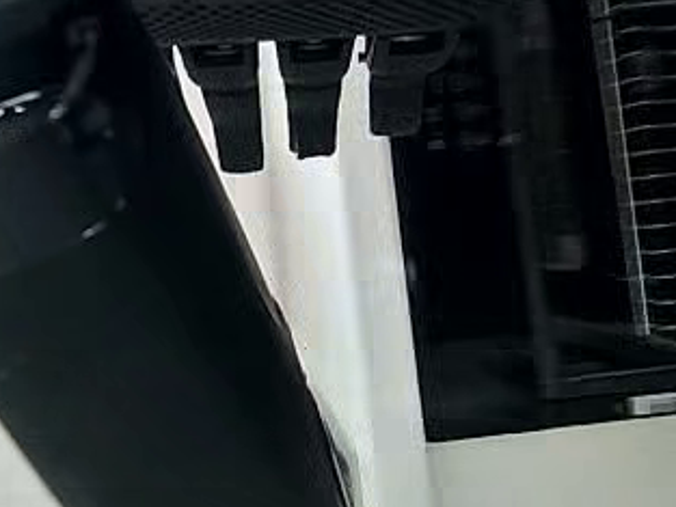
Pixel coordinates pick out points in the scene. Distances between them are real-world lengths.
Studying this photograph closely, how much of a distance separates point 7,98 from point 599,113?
0.57 metres

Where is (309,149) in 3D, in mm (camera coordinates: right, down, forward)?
(-8, -28, 179)

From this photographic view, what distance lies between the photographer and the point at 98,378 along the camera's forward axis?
0.07m

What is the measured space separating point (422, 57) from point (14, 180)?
0.313 ft

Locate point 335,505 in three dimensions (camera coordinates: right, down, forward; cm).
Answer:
(-0.1, 3.5, 9.6)

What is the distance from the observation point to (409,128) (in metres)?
0.16

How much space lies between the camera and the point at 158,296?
0.07 m

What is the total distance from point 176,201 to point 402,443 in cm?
45.3

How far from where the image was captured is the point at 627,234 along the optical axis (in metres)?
0.57

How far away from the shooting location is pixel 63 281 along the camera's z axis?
6.0 cm

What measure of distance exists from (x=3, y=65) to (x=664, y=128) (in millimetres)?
601

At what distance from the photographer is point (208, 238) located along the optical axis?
0.07m

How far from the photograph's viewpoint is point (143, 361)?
0.07 m

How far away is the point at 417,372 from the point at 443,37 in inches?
16.12

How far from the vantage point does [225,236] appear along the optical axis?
0.235 feet

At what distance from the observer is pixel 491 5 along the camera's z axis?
73 millimetres

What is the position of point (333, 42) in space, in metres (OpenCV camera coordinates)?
(-0.001, -0.048, 0.146)

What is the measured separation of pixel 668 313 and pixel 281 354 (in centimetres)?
55.2
